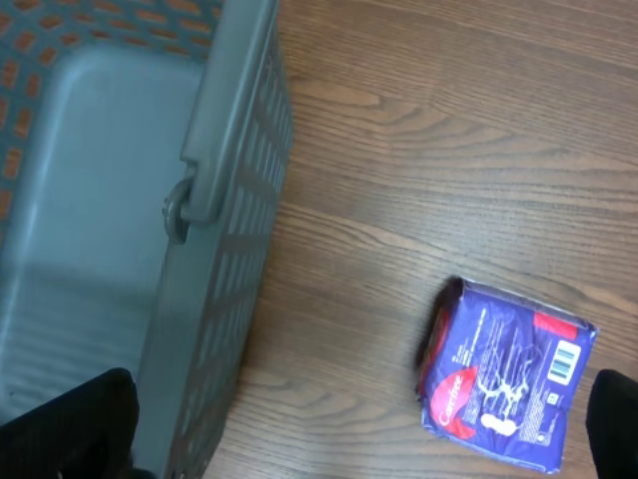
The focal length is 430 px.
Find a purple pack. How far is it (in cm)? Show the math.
Position in the image: (511, 346)
Edges: (480, 452), (524, 298)
Size in pixels = sqrt((524 - 480)^2 + (452 - 298)^2) = 160 px
Real size: about 13.0 cm
Distance = focal length * real size / size in pixels = 430 * 13.0 / 160 = 34.9 cm
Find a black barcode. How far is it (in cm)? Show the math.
Position in the image: (568, 351)
Edges: (557, 382), (570, 343)
Size in pixels = sqrt((570 - 557)^2 + (382 - 343)^2) = 41 px
Real size: about 3.3 cm
Distance = focal length * real size / size in pixels = 430 * 3.3 / 41 = 34.6 cm
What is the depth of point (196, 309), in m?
0.141
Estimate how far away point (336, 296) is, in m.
0.413
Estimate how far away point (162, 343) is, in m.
0.140
